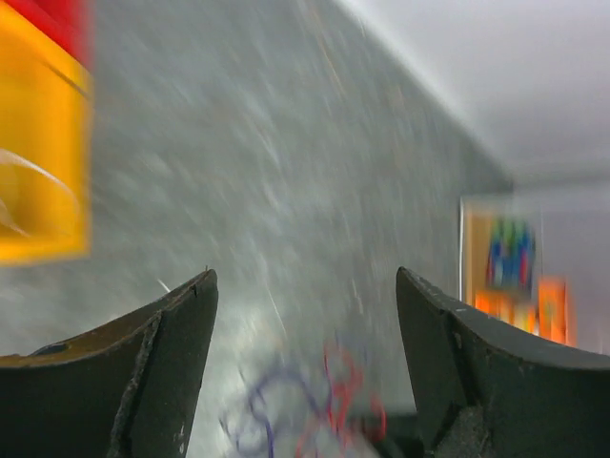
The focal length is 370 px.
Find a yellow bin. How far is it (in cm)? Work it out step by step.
Location: (45, 209)
Edge pixels: (44, 35), (44, 260)
Span in the image = 260 - 35 = 225 px
True span ≈ 12.3 cm
Depth = focal length · true span / span in the image = 370 · 12.3 / 225 = 20.2 cm
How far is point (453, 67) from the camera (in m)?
0.57
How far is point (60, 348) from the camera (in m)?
0.07
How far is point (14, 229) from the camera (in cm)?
22.8
